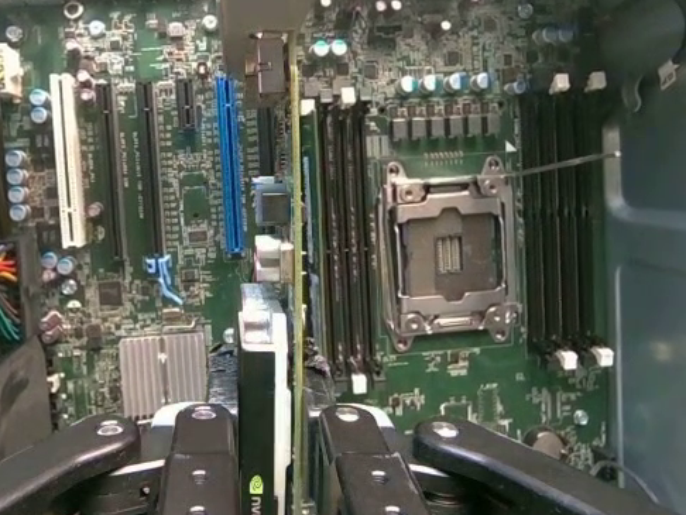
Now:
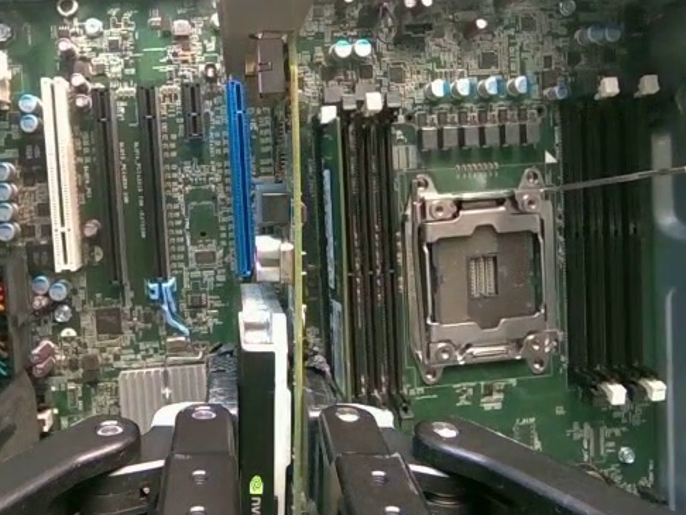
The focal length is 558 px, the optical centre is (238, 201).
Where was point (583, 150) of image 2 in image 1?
[540, 139]
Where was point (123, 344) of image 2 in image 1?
[123, 315]
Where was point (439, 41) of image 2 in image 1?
[409, 41]
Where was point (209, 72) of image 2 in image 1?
[201, 69]
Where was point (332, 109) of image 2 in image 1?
[311, 102]
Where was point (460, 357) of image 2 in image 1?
[429, 327]
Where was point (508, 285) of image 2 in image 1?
[472, 262]
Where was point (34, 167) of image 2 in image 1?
[43, 154]
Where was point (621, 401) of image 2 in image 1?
[573, 366]
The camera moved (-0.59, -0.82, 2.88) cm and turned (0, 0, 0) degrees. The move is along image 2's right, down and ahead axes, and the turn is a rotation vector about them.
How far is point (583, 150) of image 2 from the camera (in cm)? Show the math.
In image 1: (540, 139)
Lens distortion: small
Corrected for the turn = (540, 139) rotated by (0, 0, 0) degrees = (540, 139)
Disparity in x = 540 - 583 = -43 px
Pixels from centre = 540 - 238 = 302 px
Depth = (focal length * move right - pixels from centre * move ahead) / disparity = (558 * (-0.59) - 302 * 2.88) / (-43) = (-329.22 - 869.76) / (-43) = -1198.98 / (-43) = 27.9 cm
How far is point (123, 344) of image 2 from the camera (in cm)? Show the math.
In image 1: (123, 315)
Lens distortion: small
Corrected for the turn = (123, 315) rotated by (0, 0, 0) degrees = (123, 315)
Disparity in y = 315 - 344 = -29 px
Pixels from centre = 315 - 201 = 114 px
Depth = (focal length * move down - pixels from centre * move ahead) / disparity = (558 * (-0.82) - 114 * 2.88) / (-29) = (-457.56 - 328.32) / (-29) = -785.88 / (-29) = 27.1 cm
